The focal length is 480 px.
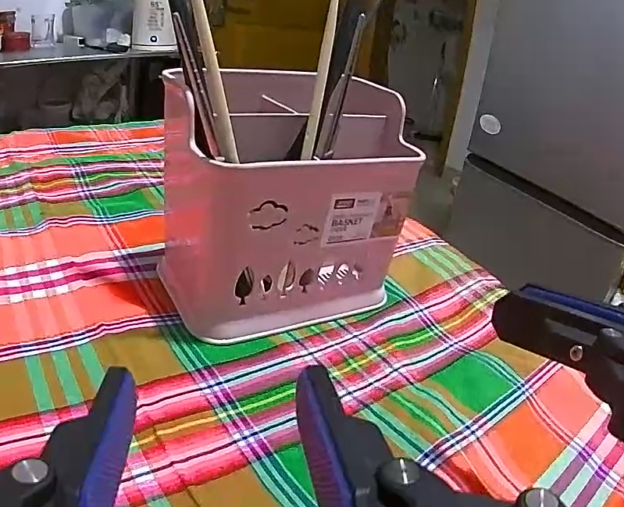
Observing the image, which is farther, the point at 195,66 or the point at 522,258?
the point at 522,258

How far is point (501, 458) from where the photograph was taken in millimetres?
227

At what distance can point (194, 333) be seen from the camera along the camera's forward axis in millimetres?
274

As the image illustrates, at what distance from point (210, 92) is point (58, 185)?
0.25m

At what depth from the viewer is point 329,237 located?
0.28 meters

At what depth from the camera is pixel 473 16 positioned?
2645mm

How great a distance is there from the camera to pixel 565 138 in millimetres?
969

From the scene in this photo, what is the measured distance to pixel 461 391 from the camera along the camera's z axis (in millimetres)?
271

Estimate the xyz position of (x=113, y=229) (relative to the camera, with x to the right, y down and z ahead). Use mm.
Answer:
(-157, -20, 359)

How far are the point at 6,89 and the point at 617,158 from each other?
5.740 ft

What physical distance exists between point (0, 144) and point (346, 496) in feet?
1.96

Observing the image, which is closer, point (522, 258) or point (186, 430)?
point (186, 430)

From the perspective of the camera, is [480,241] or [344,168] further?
[480,241]

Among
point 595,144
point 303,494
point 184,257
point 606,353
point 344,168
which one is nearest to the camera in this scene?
point 606,353

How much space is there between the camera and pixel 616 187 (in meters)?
0.91

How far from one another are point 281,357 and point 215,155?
0.12 m

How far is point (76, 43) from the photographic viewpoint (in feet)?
4.50

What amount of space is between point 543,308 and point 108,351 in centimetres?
21.6

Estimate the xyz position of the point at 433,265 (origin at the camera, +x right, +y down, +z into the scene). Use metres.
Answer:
(0.102, 0.010, 0.394)

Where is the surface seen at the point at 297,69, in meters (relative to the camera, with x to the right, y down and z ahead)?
(-0.035, -0.732, 1.835)

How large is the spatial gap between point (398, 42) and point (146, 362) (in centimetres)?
375.8

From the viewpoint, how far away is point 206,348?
0.875 ft

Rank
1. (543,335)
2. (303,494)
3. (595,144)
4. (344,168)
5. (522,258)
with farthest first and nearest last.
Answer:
(522,258) → (595,144) → (344,168) → (303,494) → (543,335)
